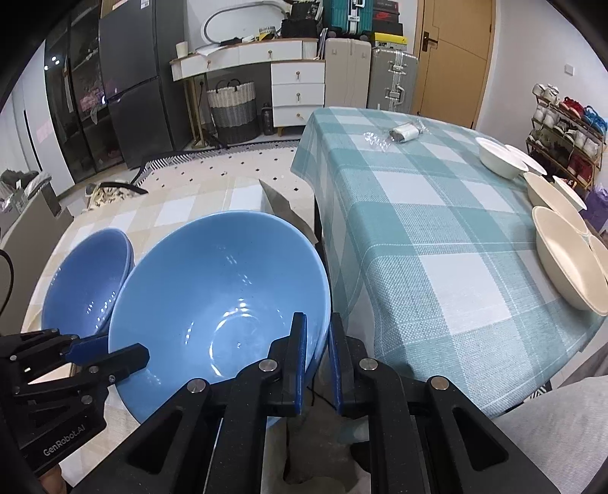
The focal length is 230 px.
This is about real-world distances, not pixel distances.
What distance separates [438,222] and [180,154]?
1685 mm

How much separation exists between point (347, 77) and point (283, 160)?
721 millimetres

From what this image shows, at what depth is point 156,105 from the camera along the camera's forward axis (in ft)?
3.251

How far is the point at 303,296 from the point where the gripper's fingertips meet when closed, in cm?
2.8

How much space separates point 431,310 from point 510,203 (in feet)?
0.933

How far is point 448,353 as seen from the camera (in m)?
0.128

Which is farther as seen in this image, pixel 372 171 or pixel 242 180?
pixel 242 180

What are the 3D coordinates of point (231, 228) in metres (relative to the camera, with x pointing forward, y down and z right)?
(0.175, -0.027, -0.066)

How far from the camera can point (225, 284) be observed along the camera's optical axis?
19.1cm

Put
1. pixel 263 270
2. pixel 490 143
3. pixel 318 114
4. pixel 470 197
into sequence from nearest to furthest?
pixel 263 270 < pixel 470 197 < pixel 490 143 < pixel 318 114

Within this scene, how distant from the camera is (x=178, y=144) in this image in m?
1.323

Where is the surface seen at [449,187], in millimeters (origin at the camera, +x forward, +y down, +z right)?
(266, -102, 182)

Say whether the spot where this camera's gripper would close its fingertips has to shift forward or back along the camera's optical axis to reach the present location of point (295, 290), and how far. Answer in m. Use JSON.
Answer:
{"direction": "forward", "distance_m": 0.031}

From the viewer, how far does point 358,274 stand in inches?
8.63

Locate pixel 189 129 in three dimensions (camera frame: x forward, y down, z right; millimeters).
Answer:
(1402, -1043, -979)

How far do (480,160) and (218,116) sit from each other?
1.530 metres

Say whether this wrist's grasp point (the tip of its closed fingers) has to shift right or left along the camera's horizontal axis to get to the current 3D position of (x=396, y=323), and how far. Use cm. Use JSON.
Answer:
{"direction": "right", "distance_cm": 5.3}

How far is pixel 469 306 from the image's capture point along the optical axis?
15.1 centimetres

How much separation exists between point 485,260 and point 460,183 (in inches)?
6.11

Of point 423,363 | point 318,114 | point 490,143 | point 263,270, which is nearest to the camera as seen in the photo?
point 423,363

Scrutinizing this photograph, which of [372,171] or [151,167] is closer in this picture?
[372,171]

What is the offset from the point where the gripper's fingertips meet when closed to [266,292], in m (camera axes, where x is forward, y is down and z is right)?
(0.055, -0.012, -0.040)

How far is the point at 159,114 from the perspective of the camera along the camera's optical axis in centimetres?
105.1

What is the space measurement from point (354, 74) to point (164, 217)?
143.6 cm

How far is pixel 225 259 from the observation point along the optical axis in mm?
185

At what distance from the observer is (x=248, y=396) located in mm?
61

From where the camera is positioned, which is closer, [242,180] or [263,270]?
[263,270]
